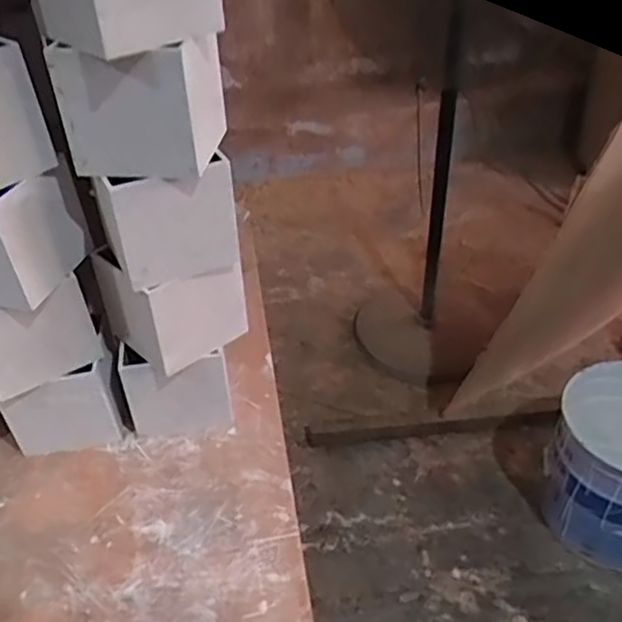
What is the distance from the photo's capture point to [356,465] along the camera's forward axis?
1.53 metres

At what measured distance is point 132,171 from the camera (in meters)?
0.58

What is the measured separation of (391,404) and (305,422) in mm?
219

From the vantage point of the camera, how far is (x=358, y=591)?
129.6 cm

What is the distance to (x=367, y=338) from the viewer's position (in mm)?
1870

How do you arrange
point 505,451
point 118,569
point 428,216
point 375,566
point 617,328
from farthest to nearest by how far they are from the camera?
point 428,216 > point 617,328 > point 505,451 > point 375,566 > point 118,569

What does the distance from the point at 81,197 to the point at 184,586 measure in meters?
0.39

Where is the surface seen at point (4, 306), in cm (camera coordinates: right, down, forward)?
(-29.3, -0.4, 62.2)

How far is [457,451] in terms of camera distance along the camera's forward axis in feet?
5.01

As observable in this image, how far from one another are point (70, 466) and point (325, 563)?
0.75 meters

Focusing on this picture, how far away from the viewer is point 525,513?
54.99 inches

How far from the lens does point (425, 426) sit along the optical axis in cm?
155.5

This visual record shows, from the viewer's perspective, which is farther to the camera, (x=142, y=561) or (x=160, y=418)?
(x=160, y=418)

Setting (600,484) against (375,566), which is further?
(375,566)

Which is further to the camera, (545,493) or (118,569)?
(545,493)

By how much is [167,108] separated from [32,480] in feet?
1.46

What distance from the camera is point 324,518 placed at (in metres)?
1.45

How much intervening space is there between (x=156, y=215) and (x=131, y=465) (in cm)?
29.6

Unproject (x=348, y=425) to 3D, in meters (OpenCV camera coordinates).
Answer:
(0.092, 0.281, 1.600)

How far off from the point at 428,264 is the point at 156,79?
1577mm

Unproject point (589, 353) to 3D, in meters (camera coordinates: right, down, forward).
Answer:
(0.777, 0.120, 1.816)

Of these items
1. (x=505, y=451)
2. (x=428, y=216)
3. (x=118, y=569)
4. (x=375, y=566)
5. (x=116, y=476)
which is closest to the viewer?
(x=118, y=569)

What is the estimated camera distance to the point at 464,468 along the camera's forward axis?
1503mm
